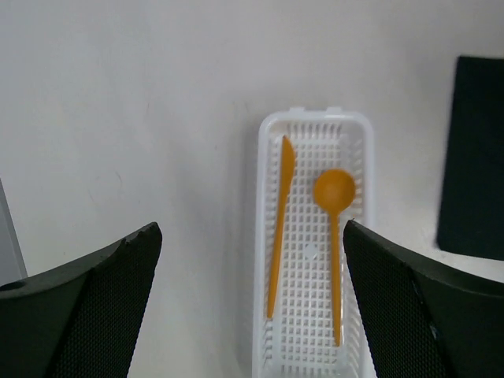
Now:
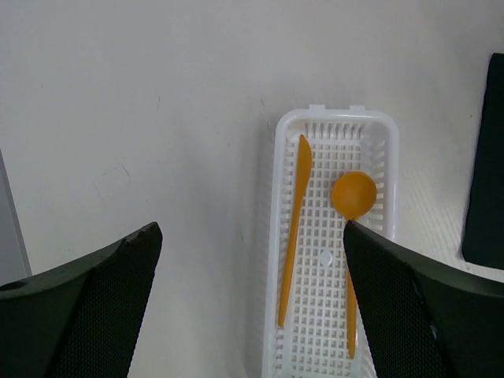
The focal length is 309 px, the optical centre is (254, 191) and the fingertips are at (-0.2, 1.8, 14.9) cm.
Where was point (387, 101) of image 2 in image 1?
[364, 102]
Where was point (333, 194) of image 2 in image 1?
[315, 190]
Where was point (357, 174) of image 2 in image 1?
[337, 171]
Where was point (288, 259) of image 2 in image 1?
[275, 254]
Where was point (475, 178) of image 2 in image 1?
[447, 173]
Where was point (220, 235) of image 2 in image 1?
[210, 233]
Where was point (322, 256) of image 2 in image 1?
[307, 250]
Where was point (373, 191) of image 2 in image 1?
[353, 187]
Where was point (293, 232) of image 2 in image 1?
[279, 228]
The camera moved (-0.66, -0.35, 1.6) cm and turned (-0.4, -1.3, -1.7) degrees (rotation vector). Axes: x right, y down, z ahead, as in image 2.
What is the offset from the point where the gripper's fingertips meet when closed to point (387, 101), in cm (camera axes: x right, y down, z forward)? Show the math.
In image 1: (364, 102)
Lens distortion: small, but the parallax is too slight for a reliable depth
Depth by eye ≈ 30.2 cm
Right of the camera = (x - centre x) · depth / focal length = (387 - 254) · 30.2 / 309 = 13.0 cm
Down from the camera = (y - centre y) · depth / focal length = (101 - 191) · 30.2 / 309 = -8.8 cm
From the fingertips = (right, down, depth) - fingertips = (13.0, -8.8, 30.2) - (-0.2, 1.8, 14.9) = (13.2, -10.6, 15.3) cm
Between the fingers? no
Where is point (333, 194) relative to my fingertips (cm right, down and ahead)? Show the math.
In image 1: (315, 190)
Lens distortion: small
With the camera's turn undone = (315, 190) rotated by (0.4, 1.3, 1.7) degrees = (322, 190)
Shift in x = 322 - 333 = -11 px
Pixels from centre = 322 - 254 = 68 px
Depth = (focal length · move right - pixels from centre · move ahead) / shift = (309 · (-0.66) - 68 · 1.6) / (-11) = (-203.94 - 108.8) / (-11) = -312.74 / (-11) = 28.4 cm
Right of the camera = (x - centre x) · depth / focal length = (333 - 254) · 28.4 / 309 = 7.3 cm
Down from the camera = (y - centre y) · depth / focal length = (194 - 191) · 28.4 / 309 = 0.3 cm
From the fingertips = (right, down, depth) - fingertips = (7.3, 0.3, 28.4) - (-0.2, 1.8, 14.9) = (7.5, -1.5, 13.5) cm
Between the fingers? no
